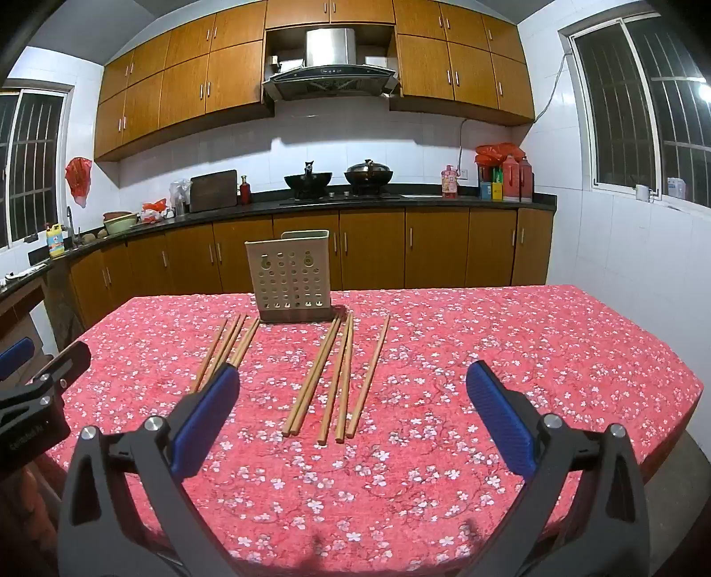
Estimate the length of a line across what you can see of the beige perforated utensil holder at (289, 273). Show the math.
Actual size ~ 13.0 cm
Edges: (251, 279), (329, 274)
Size in the image = sqrt((329 - 251)**2 + (279 - 274)**2) = 78 px
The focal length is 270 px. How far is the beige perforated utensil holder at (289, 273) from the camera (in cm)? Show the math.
Distance from the camera = focal length * actual size / size in the image = 270 * 13.0 / 78 = 45.0 cm
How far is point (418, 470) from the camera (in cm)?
19.3
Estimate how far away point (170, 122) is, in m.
1.335
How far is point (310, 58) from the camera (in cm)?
134.0
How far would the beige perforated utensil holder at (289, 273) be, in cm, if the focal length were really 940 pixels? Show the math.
Distance from the camera = focal length * actual size / size in the image = 940 * 13.0 / 78 = 156.7 cm
